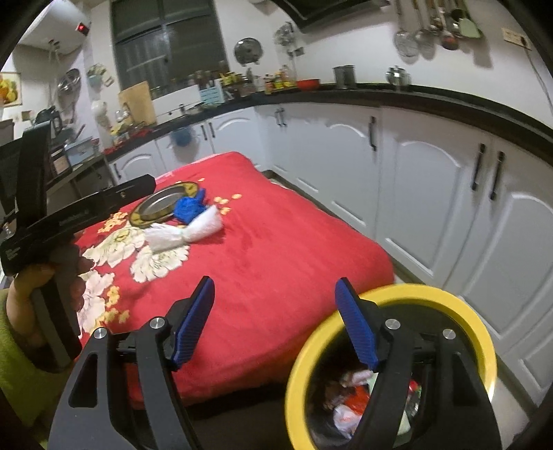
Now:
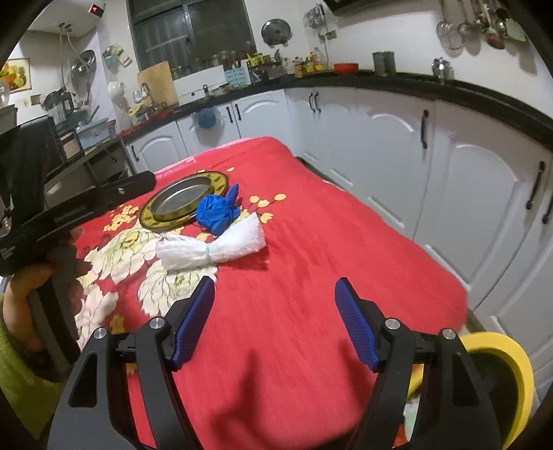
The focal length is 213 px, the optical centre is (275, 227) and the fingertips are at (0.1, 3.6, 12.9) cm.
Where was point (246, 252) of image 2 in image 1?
[209, 232]
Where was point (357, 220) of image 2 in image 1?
[291, 206]
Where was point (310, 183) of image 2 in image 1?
[260, 185]
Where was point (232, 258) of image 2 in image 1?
[199, 237]
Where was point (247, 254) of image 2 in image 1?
[210, 234]
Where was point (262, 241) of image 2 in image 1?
[221, 225]
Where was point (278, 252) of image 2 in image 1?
[231, 232]
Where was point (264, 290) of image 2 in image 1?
[222, 259]
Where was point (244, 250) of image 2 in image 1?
[206, 229]
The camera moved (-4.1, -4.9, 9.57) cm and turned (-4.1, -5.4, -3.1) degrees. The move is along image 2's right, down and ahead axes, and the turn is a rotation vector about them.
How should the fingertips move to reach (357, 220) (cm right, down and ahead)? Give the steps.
In image 1: (291, 206)
Lens distortion: too large to triangulate
Depth by eye ≈ 25.5 cm
Right of the camera ≈ 10.4 cm
Down from the camera ≈ -0.9 cm
From the fingertips = (right, down, depth) − fingertips = (10.4, -0.9, 25.5) − (0.1, 3.6, 12.9) = (10.3, -4.5, 12.6) cm
Would closing now pinch that exact spot? no
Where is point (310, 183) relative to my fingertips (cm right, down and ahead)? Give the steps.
In image 1: (260, 185)
Lens distortion: small
Corrected for the turn = (260, 185) rotated by (4.1, 5.4, 3.1) degrees = (283, 169)
Shift in x = 283 − 310 = -27 px
Pixels from centre = 283 − 275 = 8 px
Depth = (focal length × move right − pixels from centre × move ahead) / shift = (213 × (-4.1) − 8 × 9.57) / (-27) = (-873.3 − 76.56) / (-27) = -949.86 / (-27) = 35.2 cm
Right of the camera ≈ 6.1 cm
Down from the camera ≈ -7.4 cm
From the fingertips = (right, down, depth) − fingertips = (6.1, -7.4, 35.2) − (0.1, 3.6, 12.9) = (6.0, -11.0, 22.3) cm
Would closing now pinch that exact spot? no
